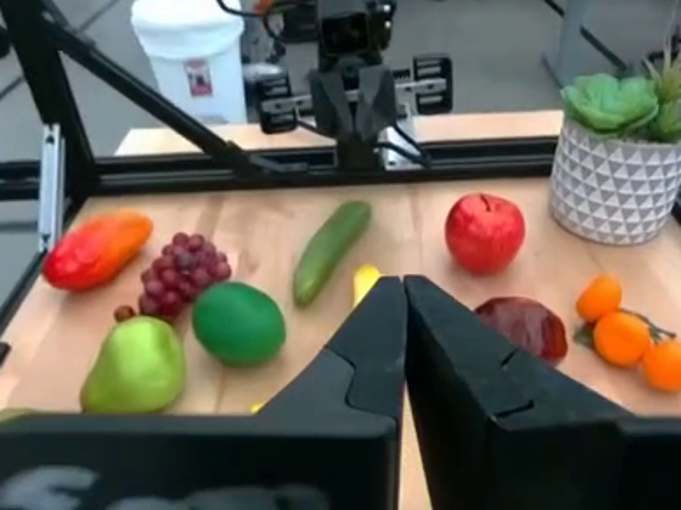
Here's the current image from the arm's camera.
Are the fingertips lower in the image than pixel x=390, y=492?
no
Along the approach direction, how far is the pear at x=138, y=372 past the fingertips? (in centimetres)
26.5
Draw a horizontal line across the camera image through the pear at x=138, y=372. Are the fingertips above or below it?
above
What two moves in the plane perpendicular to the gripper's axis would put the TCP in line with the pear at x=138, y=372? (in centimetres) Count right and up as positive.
[-17.0, -22.2]
